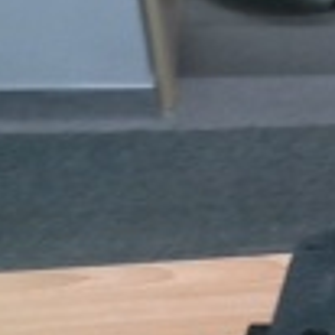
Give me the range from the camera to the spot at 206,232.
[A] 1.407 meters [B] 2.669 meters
A
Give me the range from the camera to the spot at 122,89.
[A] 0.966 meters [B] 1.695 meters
B
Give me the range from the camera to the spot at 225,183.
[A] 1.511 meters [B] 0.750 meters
A
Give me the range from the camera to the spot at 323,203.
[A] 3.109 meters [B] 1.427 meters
B
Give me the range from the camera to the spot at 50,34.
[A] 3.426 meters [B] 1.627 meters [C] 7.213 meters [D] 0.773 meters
B
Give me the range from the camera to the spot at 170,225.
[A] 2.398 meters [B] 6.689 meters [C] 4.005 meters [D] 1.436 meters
D
